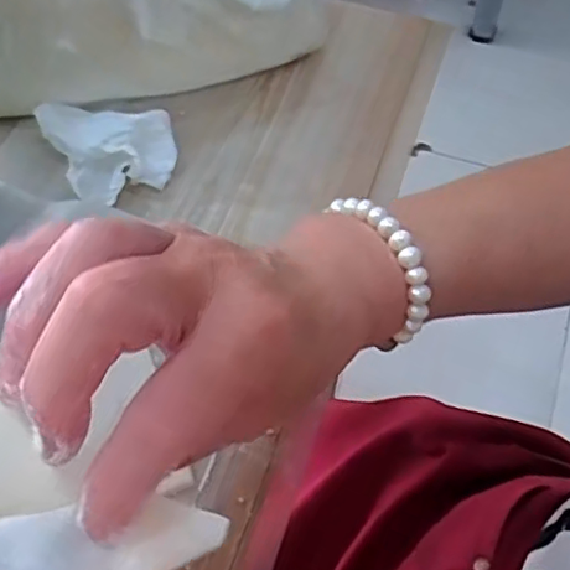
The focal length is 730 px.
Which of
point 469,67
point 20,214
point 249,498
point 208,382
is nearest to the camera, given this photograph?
point 208,382

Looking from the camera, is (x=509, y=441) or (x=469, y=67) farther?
(x=469, y=67)

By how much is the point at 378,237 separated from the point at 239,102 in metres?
0.169

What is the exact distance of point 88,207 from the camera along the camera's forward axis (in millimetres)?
371

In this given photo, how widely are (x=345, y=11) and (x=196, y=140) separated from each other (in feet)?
0.451

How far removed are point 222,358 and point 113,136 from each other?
21.2 cm

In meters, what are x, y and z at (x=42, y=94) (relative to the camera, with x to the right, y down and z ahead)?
(-0.126, -0.099, 0.370)

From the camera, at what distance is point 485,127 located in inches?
69.71

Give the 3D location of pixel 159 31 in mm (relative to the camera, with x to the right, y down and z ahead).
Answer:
(-59, -119, 335)

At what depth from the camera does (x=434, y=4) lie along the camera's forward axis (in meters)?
1.728

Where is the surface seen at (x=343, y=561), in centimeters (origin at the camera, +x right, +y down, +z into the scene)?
(4.0, 18.8, 50.7)

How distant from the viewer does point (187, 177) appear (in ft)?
1.264

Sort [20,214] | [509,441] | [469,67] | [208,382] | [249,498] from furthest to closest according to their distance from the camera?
[469,67] → [509,441] → [20,214] → [249,498] → [208,382]

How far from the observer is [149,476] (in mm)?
183

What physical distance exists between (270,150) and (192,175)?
0.047m

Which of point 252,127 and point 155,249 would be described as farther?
point 252,127

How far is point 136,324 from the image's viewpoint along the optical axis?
0.578ft

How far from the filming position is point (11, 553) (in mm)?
196

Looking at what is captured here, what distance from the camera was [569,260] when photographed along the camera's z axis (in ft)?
1.014

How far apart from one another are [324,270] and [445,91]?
155.9 cm

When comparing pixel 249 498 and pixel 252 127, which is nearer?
pixel 249 498

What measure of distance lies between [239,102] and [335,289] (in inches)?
7.69

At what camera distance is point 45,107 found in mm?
376
